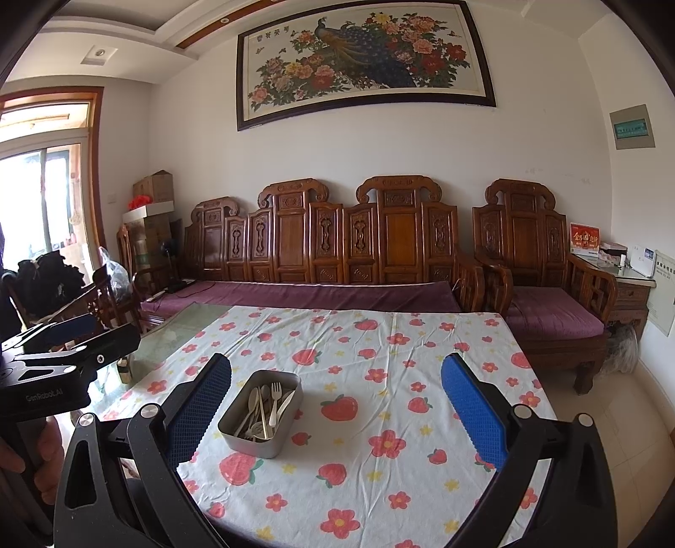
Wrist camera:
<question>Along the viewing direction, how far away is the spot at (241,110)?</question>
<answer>1.55 meters</answer>
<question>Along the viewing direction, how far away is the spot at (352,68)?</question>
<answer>1.27 meters</answer>
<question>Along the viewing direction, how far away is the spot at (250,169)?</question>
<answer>1.71 meters</answer>
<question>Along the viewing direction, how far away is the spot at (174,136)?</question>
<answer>1.78 meters</answer>
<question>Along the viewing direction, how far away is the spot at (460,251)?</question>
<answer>1.34 meters</answer>
